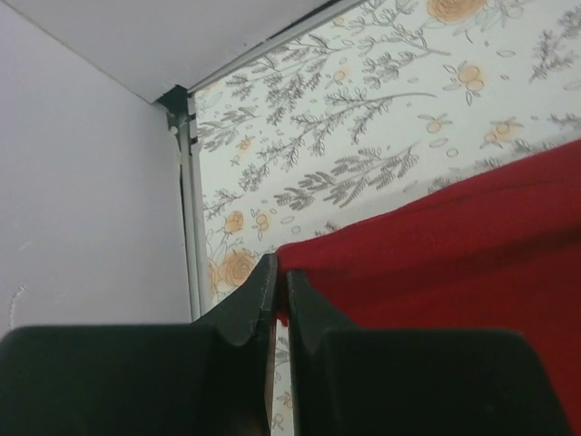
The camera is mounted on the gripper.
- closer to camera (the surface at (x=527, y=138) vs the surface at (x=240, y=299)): The surface at (x=240, y=299).
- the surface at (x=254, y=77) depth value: 32.6 cm.
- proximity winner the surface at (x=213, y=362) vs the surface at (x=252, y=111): The surface at (x=213, y=362).
